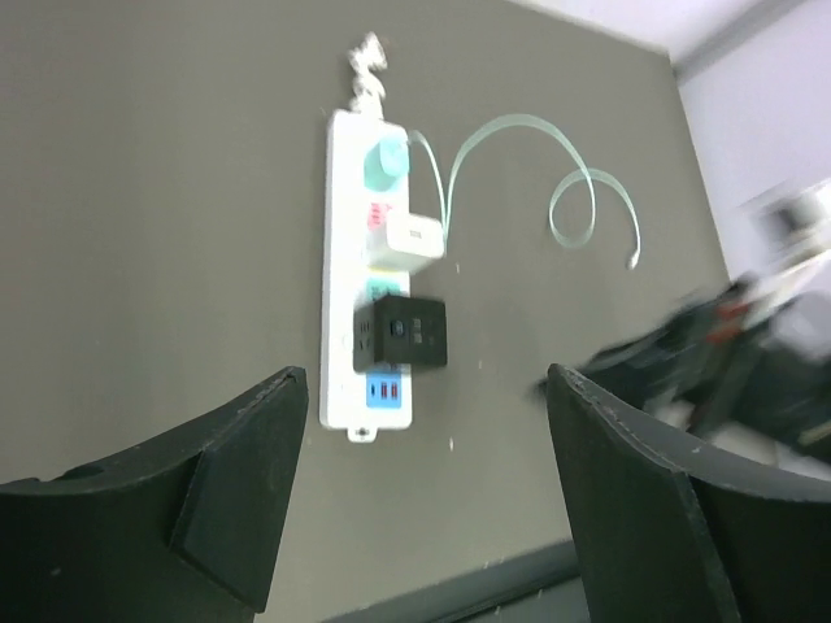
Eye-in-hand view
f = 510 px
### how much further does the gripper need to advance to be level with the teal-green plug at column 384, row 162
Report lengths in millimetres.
Approximately 331 mm.

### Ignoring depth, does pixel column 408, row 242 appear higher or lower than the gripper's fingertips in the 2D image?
Pixel column 408, row 242 is higher in the 2D image.

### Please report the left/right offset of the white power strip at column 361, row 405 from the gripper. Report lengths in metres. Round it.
Best guess: 0.05 m left.

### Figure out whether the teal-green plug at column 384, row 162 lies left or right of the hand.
Pretty sure it's left.

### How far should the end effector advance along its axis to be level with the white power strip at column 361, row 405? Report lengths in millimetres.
Looks like 138 mm.

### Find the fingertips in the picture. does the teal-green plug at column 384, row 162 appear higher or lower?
The teal-green plug at column 384, row 162 is higher in the picture.

